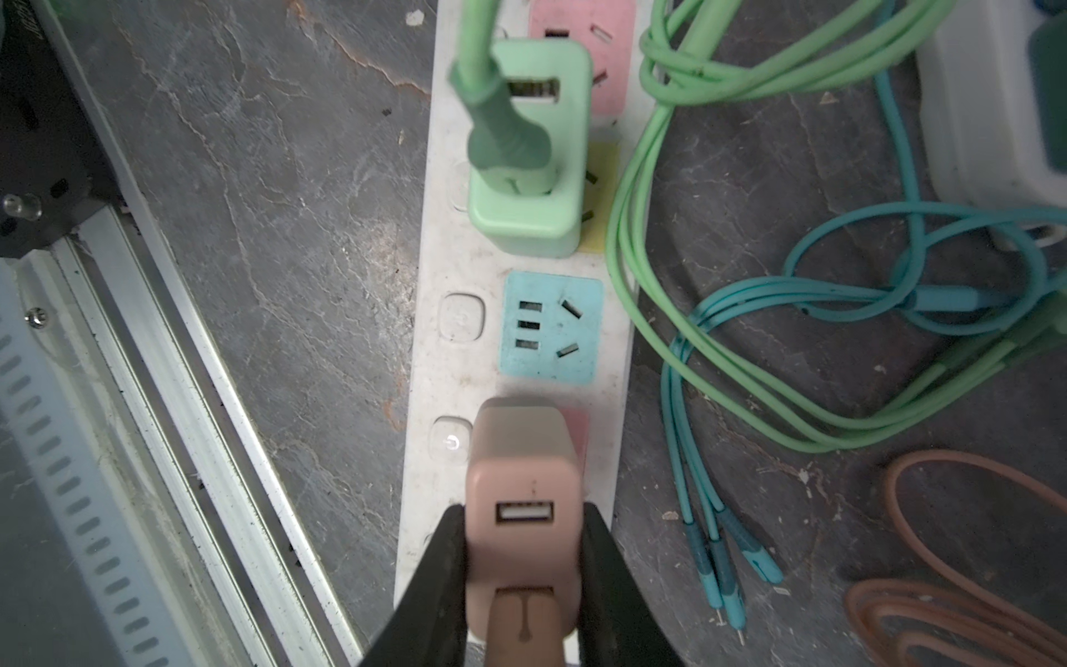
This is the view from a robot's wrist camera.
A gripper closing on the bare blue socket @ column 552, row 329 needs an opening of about 3.4 centimetres.
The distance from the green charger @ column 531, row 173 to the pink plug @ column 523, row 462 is 5.5 centimetres.
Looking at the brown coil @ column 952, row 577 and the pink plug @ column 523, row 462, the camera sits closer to the pink plug.
